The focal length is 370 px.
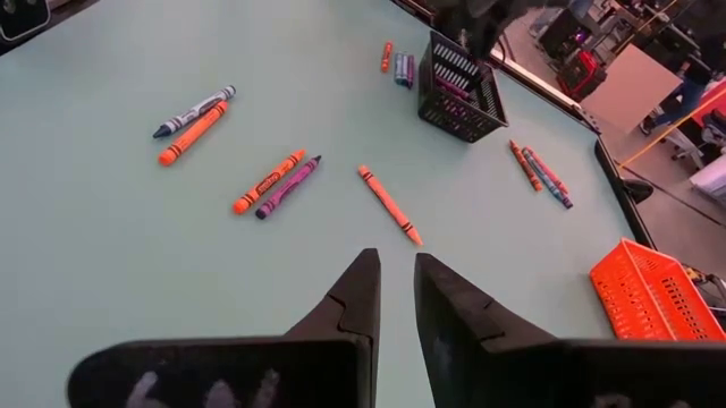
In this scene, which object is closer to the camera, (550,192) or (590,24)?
(550,192)

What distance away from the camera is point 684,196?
11.901 feet

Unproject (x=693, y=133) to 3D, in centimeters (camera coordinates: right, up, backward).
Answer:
(382.9, 87.7, -429.3)

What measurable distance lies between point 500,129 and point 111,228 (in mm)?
511

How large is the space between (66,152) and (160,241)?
83 mm

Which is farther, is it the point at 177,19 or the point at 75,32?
the point at 177,19

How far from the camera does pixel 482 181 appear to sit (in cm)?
44.5

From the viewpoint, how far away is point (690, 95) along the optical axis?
3.619 metres

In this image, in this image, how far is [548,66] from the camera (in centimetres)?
390.8

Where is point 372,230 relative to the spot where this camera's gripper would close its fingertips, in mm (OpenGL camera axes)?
(-8, -1, -200)

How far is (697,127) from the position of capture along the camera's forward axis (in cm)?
426.9

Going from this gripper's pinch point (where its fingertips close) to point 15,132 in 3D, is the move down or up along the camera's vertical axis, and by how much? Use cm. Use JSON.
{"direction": "up", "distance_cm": 6.3}

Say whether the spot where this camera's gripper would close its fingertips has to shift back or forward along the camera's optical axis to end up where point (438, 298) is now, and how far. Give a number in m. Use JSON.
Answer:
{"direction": "back", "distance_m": 0.030}

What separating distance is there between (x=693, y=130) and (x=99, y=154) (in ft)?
18.922

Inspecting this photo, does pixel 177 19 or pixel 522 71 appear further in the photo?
pixel 522 71

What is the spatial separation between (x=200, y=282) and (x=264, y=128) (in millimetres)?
158

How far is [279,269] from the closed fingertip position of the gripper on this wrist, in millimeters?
153

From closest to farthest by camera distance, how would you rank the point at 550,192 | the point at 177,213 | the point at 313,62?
1. the point at 177,213
2. the point at 313,62
3. the point at 550,192

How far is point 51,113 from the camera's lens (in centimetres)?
23.5

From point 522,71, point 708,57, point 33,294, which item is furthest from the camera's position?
point 708,57

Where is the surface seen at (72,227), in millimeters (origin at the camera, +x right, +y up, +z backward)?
(-162, -11, -197)

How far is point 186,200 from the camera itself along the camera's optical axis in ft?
0.800

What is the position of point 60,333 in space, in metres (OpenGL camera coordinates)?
(-0.144, -0.059, -0.168)

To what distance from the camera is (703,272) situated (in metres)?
2.771

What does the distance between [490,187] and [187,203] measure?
336mm

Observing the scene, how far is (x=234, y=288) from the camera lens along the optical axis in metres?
0.218

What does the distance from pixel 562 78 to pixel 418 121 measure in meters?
4.132
